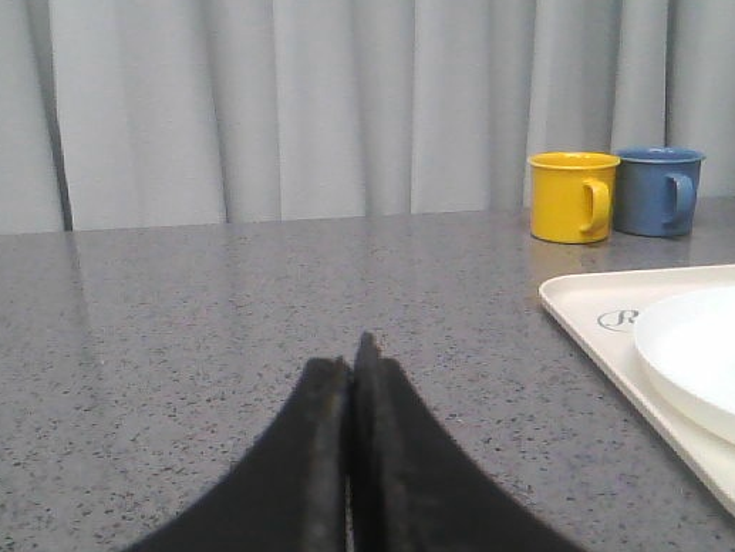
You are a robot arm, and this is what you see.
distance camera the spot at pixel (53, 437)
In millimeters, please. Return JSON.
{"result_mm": 329}

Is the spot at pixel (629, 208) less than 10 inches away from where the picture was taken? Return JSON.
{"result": false}

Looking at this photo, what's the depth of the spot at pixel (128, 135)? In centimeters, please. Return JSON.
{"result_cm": 66.9}

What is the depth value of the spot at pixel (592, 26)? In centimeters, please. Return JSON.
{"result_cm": 69.3}

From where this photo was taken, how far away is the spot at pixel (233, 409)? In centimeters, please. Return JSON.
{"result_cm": 34.7}

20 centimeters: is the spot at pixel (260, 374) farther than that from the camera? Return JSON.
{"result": true}

